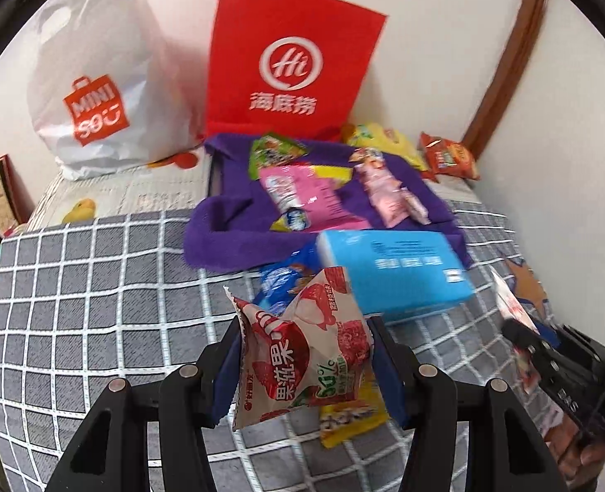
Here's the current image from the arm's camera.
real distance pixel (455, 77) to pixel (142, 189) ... 71cm
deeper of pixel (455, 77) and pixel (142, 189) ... Pixel (455, 77)
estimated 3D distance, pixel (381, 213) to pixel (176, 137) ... 32cm
